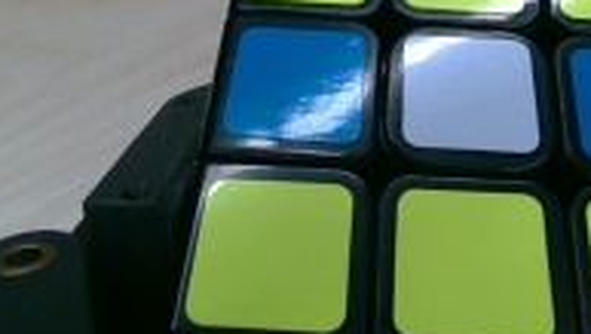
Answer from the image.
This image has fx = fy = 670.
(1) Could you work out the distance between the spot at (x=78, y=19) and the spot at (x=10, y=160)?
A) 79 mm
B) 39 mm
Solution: B
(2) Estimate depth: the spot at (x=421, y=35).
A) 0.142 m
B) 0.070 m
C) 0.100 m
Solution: B
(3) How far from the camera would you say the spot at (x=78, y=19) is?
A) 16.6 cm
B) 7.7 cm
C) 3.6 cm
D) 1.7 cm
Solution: A
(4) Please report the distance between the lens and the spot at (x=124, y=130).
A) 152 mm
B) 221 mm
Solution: A
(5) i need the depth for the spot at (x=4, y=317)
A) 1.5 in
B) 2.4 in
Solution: B
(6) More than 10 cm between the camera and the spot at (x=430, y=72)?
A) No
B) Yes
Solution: A
